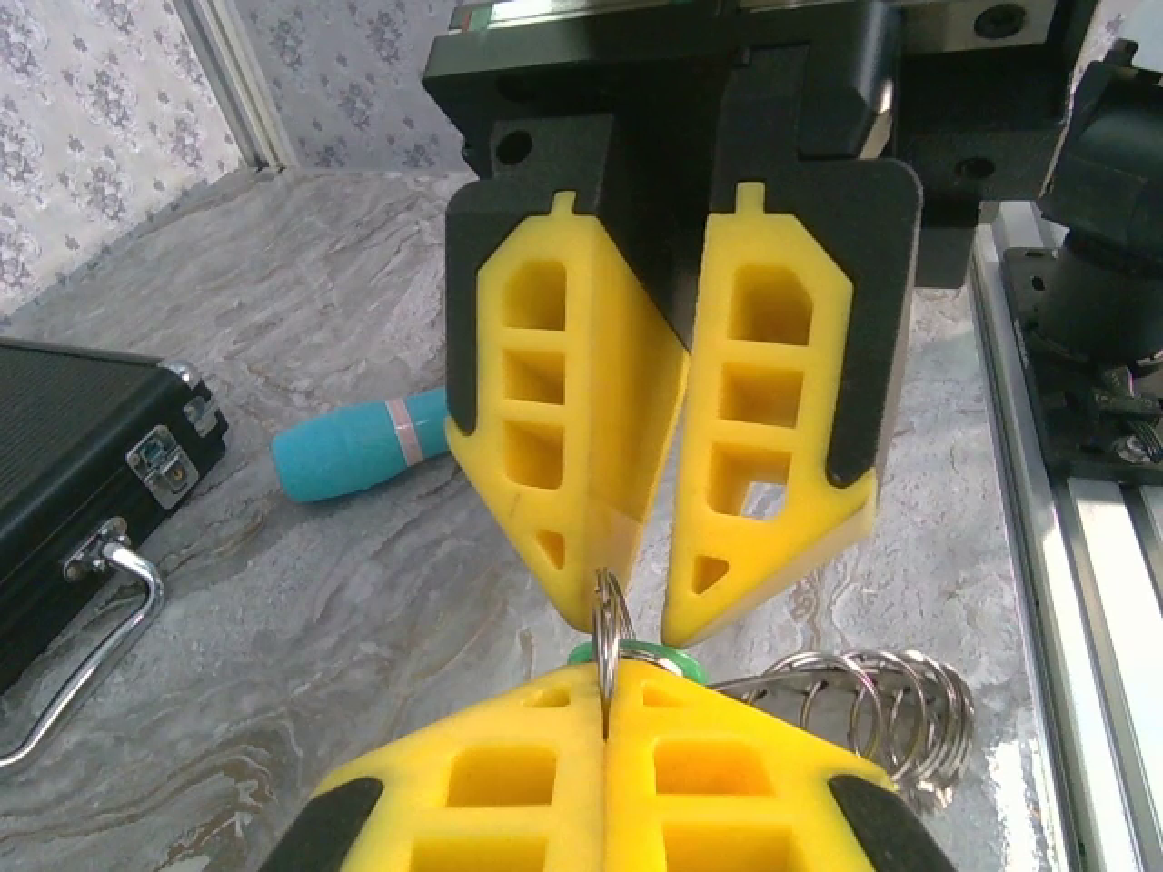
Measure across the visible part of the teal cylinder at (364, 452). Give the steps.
True span: about 4.3 cm
Edge pixels: (354, 404), (372, 485)
Apparent span = sqrt((372 - 354)^2 + (485 - 404)^2) = 83 px
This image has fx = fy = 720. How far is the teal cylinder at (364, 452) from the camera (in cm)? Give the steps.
Distance from the camera = focal length * true span / apparent span = 720 * 4.3 / 83 = 37.3 cm
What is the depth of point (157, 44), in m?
0.694
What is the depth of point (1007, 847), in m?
0.232
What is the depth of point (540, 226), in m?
0.106
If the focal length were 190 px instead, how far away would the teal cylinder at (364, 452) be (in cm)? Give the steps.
Distance from the camera = focal length * true span / apparent span = 190 * 4.3 / 83 = 9.8 cm
